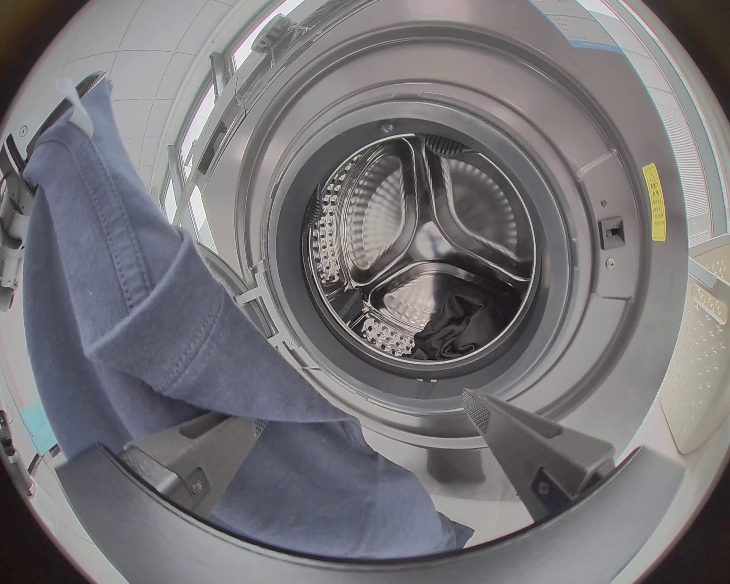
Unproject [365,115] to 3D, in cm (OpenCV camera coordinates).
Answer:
(0.0, -13.7, 12.2)

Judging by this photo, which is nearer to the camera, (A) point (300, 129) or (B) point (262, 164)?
(A) point (300, 129)

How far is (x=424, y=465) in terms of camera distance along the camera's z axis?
0.789 feet

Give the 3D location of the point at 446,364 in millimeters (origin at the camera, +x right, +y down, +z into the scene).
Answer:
(110, 100, 250)

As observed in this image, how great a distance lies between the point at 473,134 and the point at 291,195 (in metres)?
0.182

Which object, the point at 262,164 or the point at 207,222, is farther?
the point at 207,222

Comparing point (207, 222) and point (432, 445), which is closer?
point (432, 445)

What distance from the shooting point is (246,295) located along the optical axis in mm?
255

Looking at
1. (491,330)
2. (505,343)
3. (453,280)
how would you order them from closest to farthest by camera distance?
1. (505,343)
2. (491,330)
3. (453,280)

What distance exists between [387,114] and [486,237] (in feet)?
1.075

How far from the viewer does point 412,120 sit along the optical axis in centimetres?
11.3

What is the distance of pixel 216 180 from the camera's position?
9.34 inches

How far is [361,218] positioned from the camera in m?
0.486

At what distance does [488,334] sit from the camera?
230 mm

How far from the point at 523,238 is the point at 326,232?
44.1 centimetres

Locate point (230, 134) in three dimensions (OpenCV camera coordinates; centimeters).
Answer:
(-18.3, -21.2, 18.9)

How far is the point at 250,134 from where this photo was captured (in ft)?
0.574

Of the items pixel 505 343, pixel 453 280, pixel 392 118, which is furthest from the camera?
pixel 453 280

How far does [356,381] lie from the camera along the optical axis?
24.8 centimetres

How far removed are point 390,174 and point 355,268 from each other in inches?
10.21

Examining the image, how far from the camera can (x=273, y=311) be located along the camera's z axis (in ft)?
0.921

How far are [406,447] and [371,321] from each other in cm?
31.5

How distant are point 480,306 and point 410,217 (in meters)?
0.245
